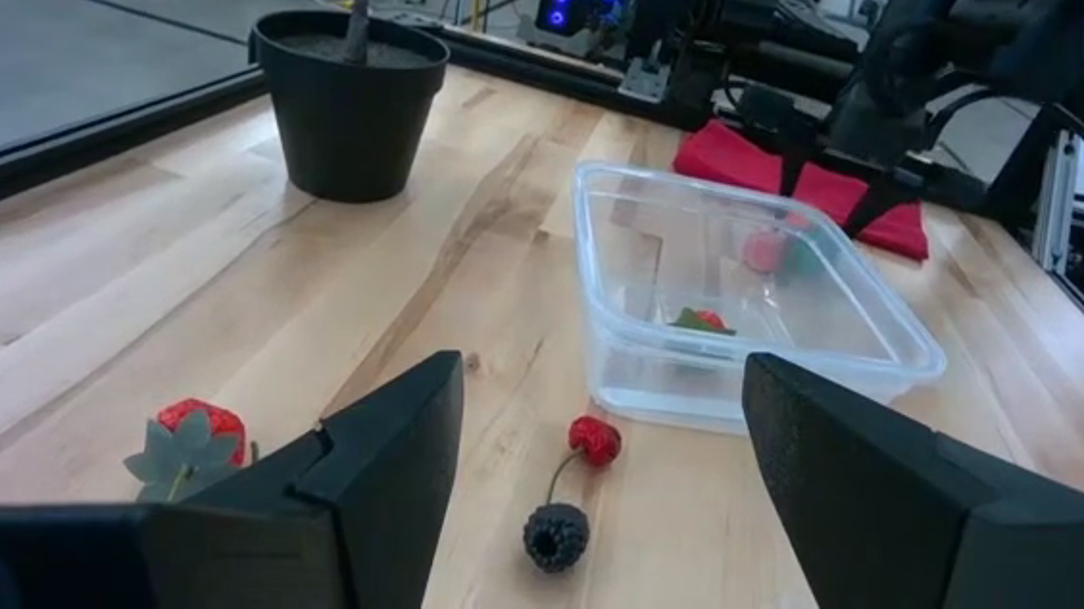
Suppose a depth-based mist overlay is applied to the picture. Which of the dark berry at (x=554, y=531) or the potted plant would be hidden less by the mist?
the dark berry
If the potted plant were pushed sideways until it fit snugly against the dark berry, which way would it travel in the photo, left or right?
right
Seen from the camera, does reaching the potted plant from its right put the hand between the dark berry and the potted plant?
yes
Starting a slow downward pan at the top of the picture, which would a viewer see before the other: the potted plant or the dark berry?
the potted plant
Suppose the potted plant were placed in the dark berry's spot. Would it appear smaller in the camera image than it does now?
no
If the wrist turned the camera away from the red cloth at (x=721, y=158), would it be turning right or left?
left
